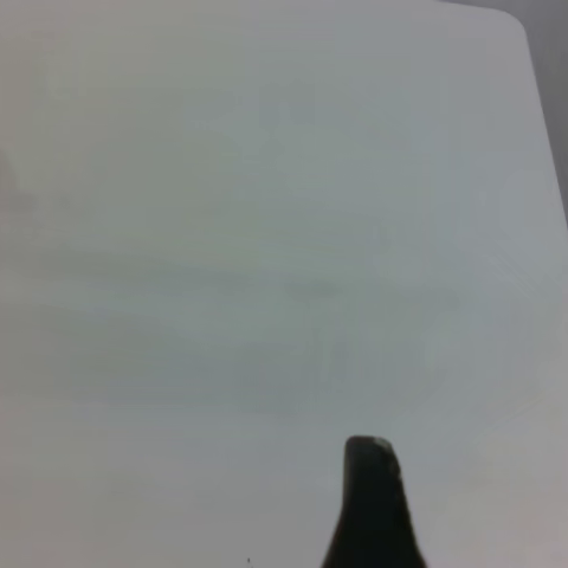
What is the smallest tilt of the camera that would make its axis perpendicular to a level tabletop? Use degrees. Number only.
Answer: 32
